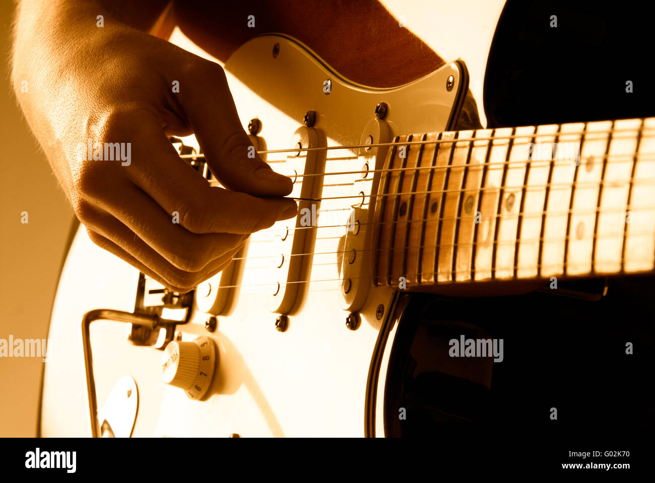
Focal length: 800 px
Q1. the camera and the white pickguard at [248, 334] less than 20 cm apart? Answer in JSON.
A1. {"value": false}

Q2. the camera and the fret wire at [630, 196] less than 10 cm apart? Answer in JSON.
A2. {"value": false}

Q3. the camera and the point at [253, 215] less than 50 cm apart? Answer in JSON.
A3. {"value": true}

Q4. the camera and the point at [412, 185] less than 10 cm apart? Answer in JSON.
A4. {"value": false}

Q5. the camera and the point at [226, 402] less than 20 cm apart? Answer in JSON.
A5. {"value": false}

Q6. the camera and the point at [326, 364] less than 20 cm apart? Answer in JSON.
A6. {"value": false}

